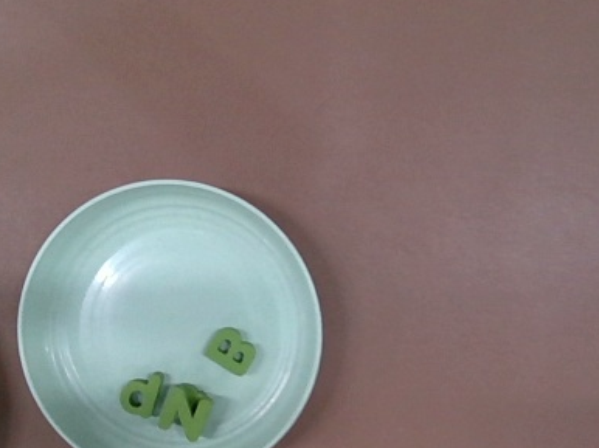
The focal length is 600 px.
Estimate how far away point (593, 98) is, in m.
0.40
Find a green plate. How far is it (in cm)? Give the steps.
Position in the image: (129, 265)
Opposite edges: (17, 332), (322, 332)
Size in pixels = 322 - 17 = 305 px
Actual size ≈ 19.7 cm
Distance = focal length * actual size / size in pixels = 600 * 19.7 / 305 = 38.8 cm
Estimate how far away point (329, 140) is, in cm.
40.3
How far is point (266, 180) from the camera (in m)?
0.41
